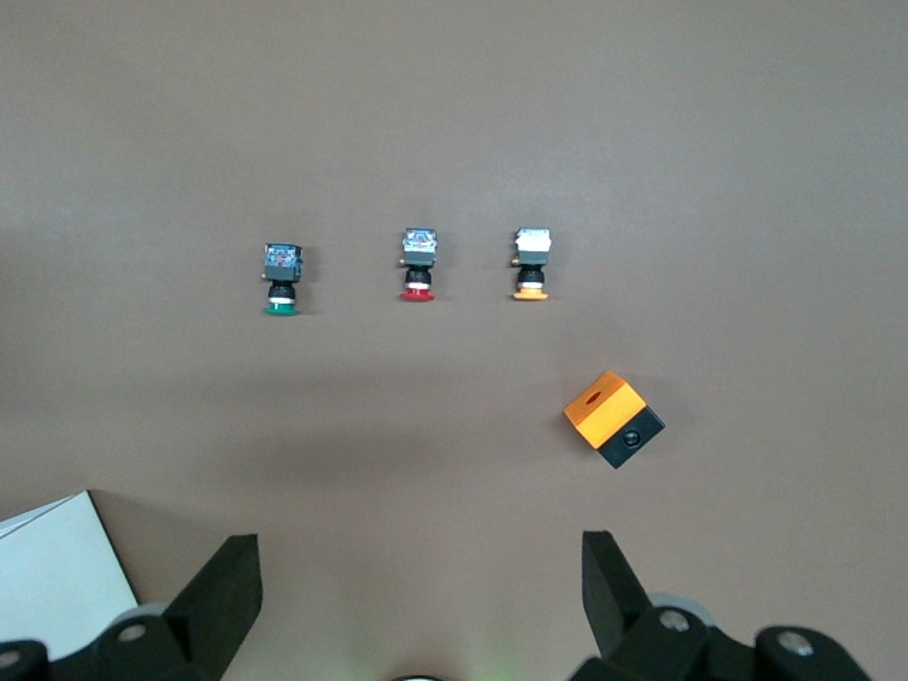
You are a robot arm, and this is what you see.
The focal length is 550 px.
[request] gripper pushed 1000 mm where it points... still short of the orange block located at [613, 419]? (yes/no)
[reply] no
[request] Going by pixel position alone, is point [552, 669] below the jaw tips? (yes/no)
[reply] yes
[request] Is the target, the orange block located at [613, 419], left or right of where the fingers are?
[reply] right
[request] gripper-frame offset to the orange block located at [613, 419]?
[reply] right by 178 mm, down by 67 mm and forward by 402 mm
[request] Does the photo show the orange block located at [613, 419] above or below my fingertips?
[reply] above
